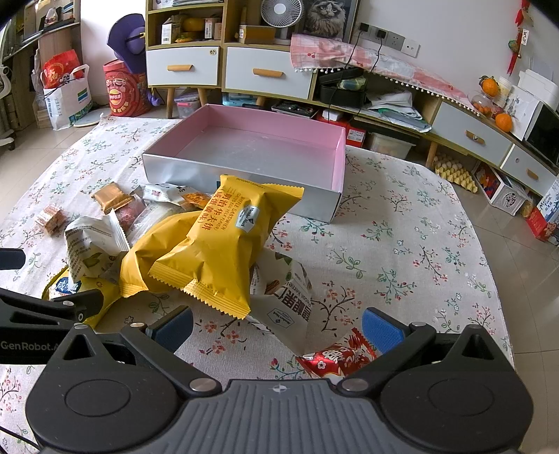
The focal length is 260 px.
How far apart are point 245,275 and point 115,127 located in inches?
19.79

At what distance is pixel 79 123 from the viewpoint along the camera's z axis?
1.147 metres

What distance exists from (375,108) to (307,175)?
2.695ft

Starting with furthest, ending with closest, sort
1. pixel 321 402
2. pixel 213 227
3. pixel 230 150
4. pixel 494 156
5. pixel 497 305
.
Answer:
pixel 494 156
pixel 230 150
pixel 497 305
pixel 213 227
pixel 321 402

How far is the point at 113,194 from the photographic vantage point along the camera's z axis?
267mm

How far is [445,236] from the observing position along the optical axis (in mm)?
324

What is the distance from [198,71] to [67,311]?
113.8cm

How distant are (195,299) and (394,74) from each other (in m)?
1.072

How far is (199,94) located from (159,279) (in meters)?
1.148

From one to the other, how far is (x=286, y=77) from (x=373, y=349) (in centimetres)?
103.5

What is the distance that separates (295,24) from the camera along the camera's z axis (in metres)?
0.936

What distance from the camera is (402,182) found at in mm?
404

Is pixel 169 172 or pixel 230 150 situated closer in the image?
pixel 169 172

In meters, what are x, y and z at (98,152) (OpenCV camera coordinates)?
(-0.331, -0.145, 0.379)

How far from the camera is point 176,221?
0.653 feet

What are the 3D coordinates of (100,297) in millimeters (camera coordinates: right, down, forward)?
(-139, 52, 161)

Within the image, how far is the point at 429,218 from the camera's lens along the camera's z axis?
0.348 m

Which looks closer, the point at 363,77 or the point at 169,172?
the point at 169,172

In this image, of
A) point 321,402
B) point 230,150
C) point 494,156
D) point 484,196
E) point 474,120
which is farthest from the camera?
point 484,196

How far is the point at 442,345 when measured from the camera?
0.071 metres

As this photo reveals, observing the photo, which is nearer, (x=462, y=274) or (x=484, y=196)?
(x=462, y=274)

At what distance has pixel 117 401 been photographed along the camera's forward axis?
39 mm

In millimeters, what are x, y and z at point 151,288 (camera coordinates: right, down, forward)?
(-87, 40, 158)
